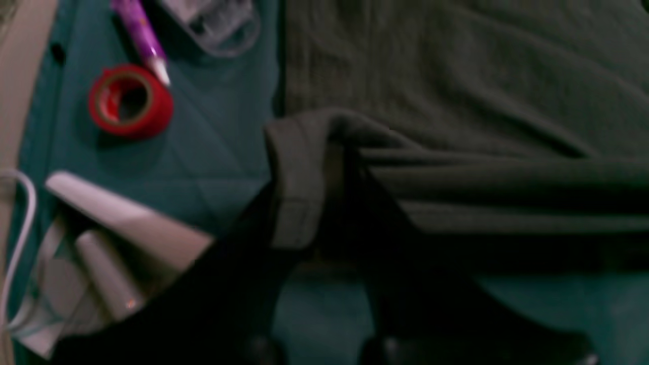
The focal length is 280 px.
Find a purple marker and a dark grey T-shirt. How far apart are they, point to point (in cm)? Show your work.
Purple marker: pixel (142, 38), depth ≈ 18.8 cm
Dark grey T-shirt: pixel (456, 101), depth ≈ 18.9 cm
Offset in the image plane ≈ 22.1 cm
Depth offset = 18.9 − 18.8 = 0.1 cm
Total distance = √(offset in the image plane² + depth offset²) = √(22.1² + 0.1²) = 22.1 cm
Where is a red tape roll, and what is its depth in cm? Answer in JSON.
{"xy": [130, 101], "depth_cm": 19.4}
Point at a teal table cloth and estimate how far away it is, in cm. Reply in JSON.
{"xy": [222, 152], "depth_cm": 18.7}
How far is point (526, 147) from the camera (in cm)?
18.3
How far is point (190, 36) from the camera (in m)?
0.20
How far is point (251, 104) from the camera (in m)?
0.19
